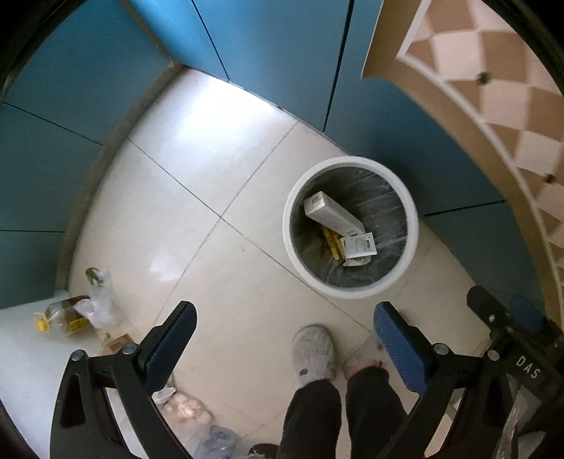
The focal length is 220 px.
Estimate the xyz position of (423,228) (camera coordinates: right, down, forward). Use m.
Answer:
(0.443, -0.030, 0.572)

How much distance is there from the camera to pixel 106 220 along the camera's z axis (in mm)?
663

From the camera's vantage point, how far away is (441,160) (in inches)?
10.25

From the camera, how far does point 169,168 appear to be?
63.9 cm

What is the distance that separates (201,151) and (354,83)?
21.09 inches

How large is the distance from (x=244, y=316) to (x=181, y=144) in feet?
2.007

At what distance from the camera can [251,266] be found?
0.620m

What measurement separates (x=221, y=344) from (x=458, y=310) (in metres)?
0.857

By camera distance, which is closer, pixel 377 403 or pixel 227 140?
pixel 377 403

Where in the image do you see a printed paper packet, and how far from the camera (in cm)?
(359,247), 47.4 cm

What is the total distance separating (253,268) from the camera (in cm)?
61.9

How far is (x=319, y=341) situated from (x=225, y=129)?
2.355 feet

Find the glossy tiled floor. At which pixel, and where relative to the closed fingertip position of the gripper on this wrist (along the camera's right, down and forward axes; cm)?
(197,169), offset (-27.3, -25.5, 50.1)

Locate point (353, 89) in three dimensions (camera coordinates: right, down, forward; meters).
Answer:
(0.113, -0.236, 0.269)

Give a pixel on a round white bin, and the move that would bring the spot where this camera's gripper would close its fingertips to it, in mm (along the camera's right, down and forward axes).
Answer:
[409,211], offset (231, -83, 214)

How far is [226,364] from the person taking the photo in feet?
2.054

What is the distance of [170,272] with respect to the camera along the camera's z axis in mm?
640

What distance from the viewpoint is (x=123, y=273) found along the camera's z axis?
657 millimetres

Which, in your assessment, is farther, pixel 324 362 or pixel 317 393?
pixel 324 362

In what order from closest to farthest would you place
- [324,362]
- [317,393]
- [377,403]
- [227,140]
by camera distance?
[377,403]
[317,393]
[324,362]
[227,140]

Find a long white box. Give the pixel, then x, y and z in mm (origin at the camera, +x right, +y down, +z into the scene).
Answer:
(331, 211), at (93, -50, 402)
